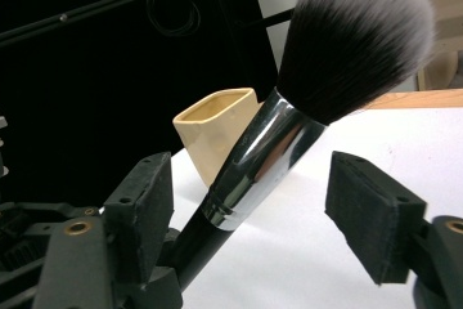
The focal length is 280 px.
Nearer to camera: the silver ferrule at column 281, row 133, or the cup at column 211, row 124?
Looks like the silver ferrule.
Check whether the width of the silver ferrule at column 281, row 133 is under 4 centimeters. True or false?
True
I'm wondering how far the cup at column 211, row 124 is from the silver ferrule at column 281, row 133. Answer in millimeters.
Around 192 millimeters.
